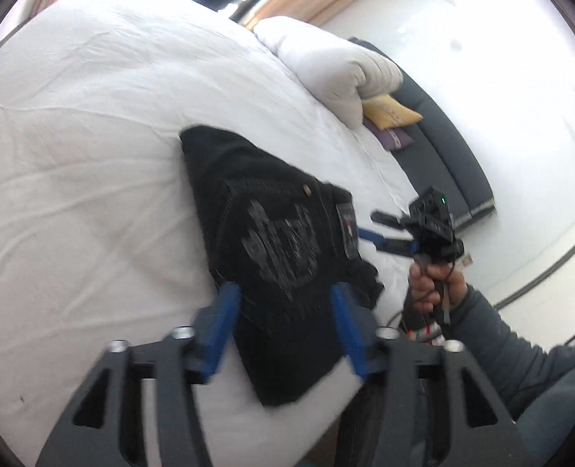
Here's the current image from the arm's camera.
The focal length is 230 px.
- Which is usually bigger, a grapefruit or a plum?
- A grapefruit.
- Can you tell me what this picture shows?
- A fisheye view of a bed with white bedding and a crumpled dark garment lying on it, with a gripper's dark fingers in the foreground and a person's hand holding a similar device on the right.
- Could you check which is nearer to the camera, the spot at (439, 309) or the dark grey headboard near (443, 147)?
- In the depth comparison of the spot at (439, 309) and the dark grey headboard near (443, 147), the closer one is the spot at (439, 309).
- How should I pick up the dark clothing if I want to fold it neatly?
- Grip it gently by two corners or edges, lift it, and smooth it flat before folding.
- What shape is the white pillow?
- It looks like a plump, rounded rectangle, bent by the wide lens.
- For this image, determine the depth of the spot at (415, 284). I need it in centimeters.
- The scene depth at the spot at (415, 284) is 28.5 centimetres.
